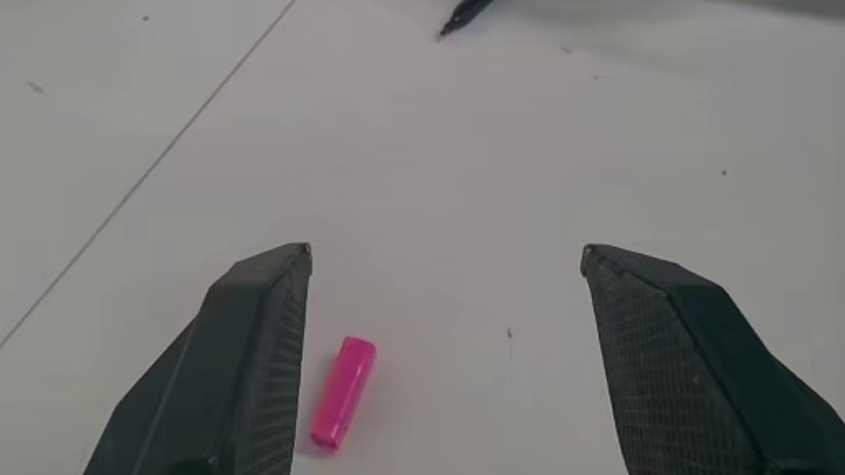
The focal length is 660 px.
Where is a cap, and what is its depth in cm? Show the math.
Pixel: (341, 393)
Opposite edges: (319, 446), (363, 339)
Size in pixels = √((363 − 319)² + (446 − 339)²) = 116 px
Physical size ≈ 3.4 cm
Distance = focal length × physical size / size in pixels = 660 × 3.4 / 116 = 19.3 cm
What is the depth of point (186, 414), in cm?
6.3
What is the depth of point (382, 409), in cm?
19.1
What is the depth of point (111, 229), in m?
0.240
